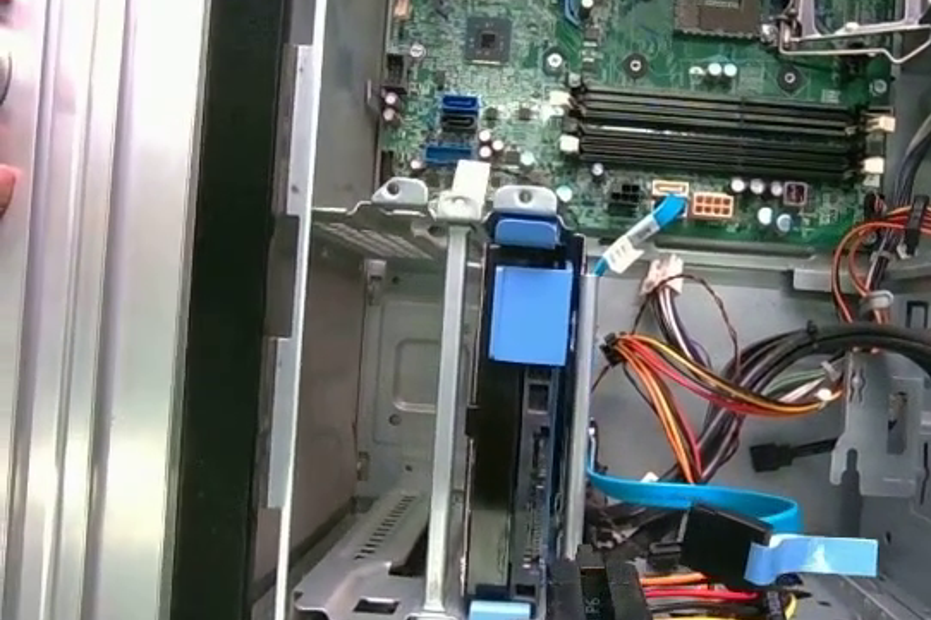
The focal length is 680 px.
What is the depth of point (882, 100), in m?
0.326
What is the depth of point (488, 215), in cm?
18.6
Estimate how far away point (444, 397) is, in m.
0.189
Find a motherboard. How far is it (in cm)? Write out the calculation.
Location: (581, 47)
Endpoints: (385, 76), (888, 76)
Span in pixels = 888 - 385 = 503 px
Physical span ~ 24.0 cm
Distance from the camera = focal length * physical span / span in pixels = 680 * 24.0 / 503 = 32.4 cm
